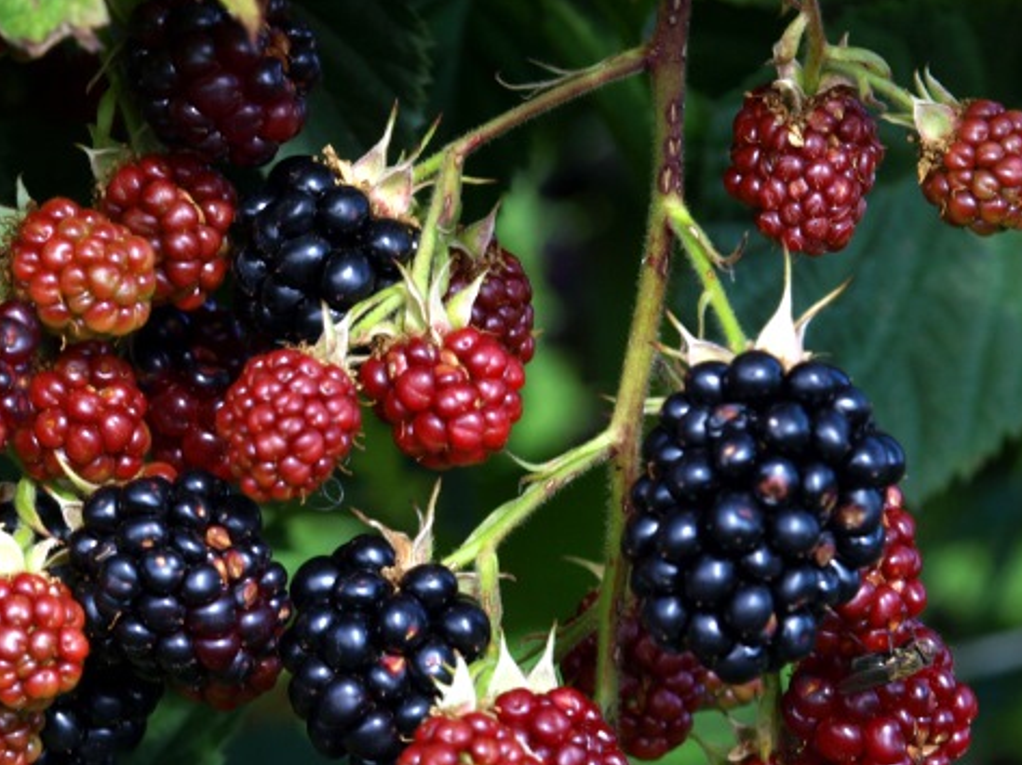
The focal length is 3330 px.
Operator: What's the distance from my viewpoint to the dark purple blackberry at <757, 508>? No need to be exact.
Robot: ~0.26 meters.
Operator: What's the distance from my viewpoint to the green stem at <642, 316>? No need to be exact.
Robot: ~0.27 meters.
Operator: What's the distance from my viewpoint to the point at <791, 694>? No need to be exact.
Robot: ~0.28 meters.
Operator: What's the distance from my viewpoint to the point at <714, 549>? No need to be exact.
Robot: ~0.26 meters.
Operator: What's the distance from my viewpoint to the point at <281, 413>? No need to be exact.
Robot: ~0.27 meters.
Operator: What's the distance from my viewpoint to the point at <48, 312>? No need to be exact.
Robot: ~0.27 meters.
